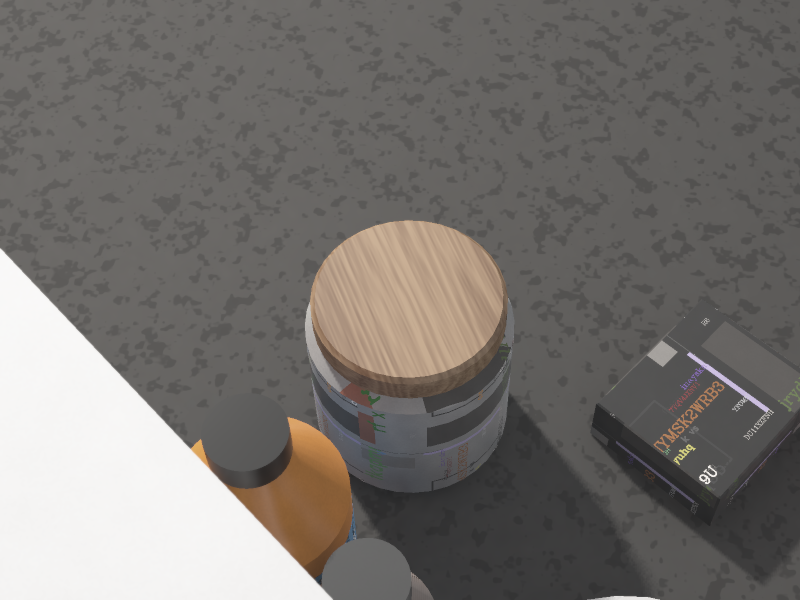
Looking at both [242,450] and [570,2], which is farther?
[570,2]

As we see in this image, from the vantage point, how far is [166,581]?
0.244m

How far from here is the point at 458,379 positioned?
21.10 inches

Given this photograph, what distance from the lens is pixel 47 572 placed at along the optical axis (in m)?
0.246

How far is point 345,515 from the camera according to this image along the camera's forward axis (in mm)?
483

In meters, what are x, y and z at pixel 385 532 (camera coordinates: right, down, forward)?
(-0.007, 0.104, 0.598)

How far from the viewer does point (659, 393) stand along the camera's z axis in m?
0.602

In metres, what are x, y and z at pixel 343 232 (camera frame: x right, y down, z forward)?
(-0.029, -0.035, 0.693)

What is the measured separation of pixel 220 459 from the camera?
0.444 metres

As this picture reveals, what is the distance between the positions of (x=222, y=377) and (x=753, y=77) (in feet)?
1.127

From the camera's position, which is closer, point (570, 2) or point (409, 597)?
point (409, 597)

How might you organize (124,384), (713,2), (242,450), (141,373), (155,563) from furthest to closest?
(713,2), (141,373), (242,450), (124,384), (155,563)

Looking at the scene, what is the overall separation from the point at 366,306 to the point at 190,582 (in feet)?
1.013

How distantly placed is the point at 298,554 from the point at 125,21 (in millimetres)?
422

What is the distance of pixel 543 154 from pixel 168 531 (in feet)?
1.641

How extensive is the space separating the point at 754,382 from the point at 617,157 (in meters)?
0.167

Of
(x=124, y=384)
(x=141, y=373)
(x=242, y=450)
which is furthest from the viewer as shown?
(x=141, y=373)

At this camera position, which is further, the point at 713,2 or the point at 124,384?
the point at 713,2

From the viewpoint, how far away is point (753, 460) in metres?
0.582

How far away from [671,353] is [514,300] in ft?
0.294

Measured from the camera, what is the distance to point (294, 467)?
46.4 centimetres

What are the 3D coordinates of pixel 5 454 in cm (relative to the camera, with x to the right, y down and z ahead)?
(-7.7, 3.0, 26.0)

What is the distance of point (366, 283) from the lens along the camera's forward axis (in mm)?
554
